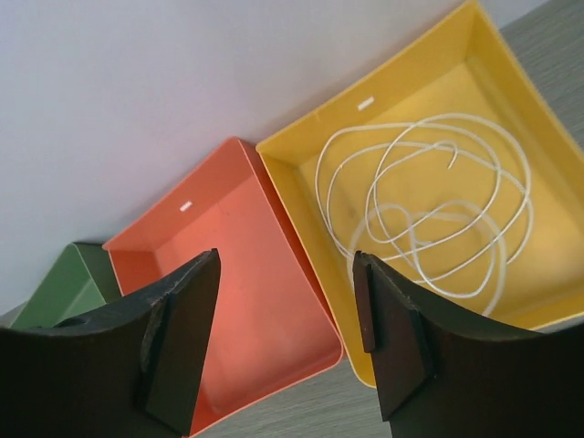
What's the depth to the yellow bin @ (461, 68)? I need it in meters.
approximately 0.280 m
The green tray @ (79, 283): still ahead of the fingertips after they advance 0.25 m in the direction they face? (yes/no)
no
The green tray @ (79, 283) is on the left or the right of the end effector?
left
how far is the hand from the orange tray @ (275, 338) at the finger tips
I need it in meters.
approximately 0.203 m
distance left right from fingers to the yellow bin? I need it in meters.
0.134 m right
